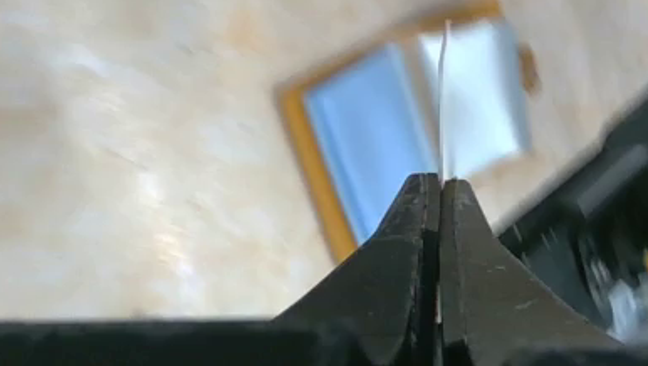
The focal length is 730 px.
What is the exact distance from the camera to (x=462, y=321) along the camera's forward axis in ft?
0.251

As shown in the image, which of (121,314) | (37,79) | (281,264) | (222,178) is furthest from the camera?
(281,264)

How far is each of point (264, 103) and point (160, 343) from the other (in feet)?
1.042

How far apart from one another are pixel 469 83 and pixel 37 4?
0.219 m

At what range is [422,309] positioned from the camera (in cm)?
8.3

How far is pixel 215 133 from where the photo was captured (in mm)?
336

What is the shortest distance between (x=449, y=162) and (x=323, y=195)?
88 mm

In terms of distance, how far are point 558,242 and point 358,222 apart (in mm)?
199

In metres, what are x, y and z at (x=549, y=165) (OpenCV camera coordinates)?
(0.160, -0.012, 0.501)

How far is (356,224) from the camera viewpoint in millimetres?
382

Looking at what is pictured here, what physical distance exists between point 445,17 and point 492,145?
0.081 meters

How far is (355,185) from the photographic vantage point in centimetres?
37.8

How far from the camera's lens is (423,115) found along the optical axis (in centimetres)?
40.6

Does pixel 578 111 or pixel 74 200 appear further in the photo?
pixel 578 111

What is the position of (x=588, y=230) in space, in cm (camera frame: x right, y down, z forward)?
(19.9, 3.7, 52.9)

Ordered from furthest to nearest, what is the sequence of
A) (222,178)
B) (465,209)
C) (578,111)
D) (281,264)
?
(578,111) → (281,264) → (222,178) → (465,209)

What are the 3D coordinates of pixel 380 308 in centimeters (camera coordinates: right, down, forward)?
(0.7, 1.4, 8.3)

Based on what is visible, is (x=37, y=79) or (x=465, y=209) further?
(x=37, y=79)

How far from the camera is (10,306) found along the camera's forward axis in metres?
0.292

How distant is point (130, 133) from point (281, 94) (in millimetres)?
75

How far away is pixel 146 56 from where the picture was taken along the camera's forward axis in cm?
31.2

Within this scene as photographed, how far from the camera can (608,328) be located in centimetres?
56.0

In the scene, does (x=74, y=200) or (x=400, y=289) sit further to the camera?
(x=74, y=200)
